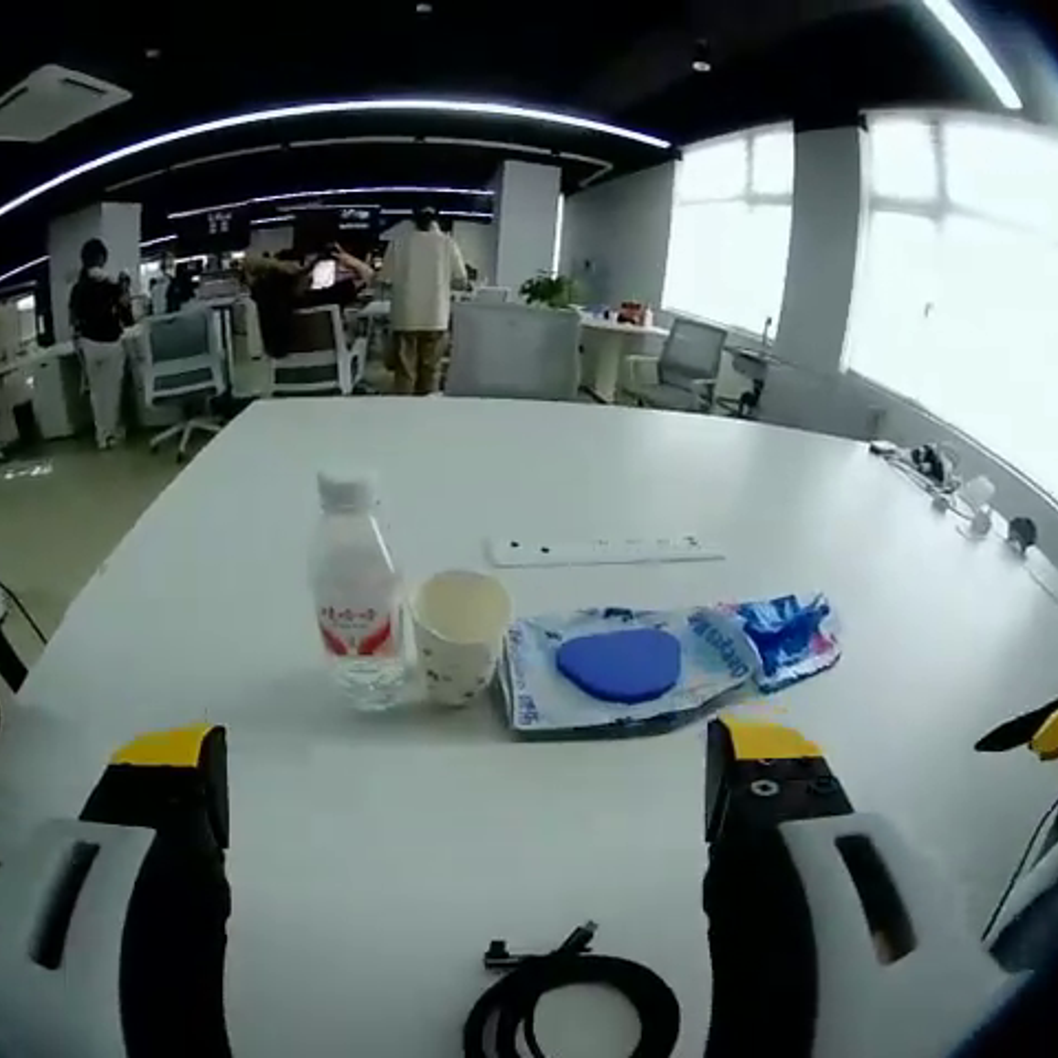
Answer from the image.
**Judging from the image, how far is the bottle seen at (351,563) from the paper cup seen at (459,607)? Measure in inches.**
Best guess: 3.6 inches.

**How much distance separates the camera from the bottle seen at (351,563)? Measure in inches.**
The depth is 9.6 inches.

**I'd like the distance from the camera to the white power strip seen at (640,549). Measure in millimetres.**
Roughly 507 millimetres from the viewpoint.

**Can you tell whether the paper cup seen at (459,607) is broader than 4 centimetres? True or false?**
true

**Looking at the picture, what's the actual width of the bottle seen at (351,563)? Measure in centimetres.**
It measures about 4.8 centimetres.

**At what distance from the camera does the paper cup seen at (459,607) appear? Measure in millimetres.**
307 millimetres.

